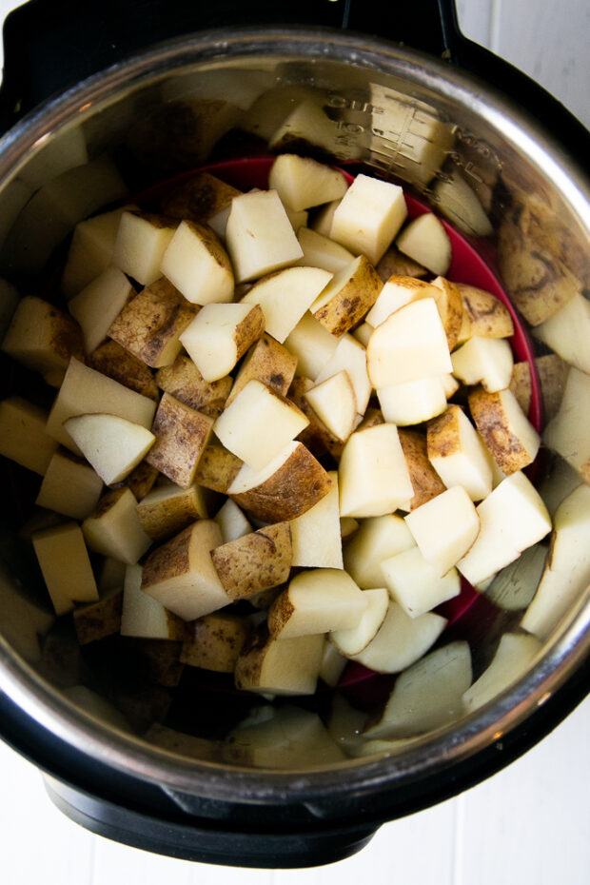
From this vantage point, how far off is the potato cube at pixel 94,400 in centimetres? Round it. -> 39
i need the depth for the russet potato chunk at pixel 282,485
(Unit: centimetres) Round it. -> 38
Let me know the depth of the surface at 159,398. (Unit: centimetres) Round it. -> 41
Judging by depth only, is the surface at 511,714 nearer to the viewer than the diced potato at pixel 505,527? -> yes
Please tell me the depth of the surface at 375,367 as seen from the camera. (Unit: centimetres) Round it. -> 40
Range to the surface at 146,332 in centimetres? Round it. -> 39
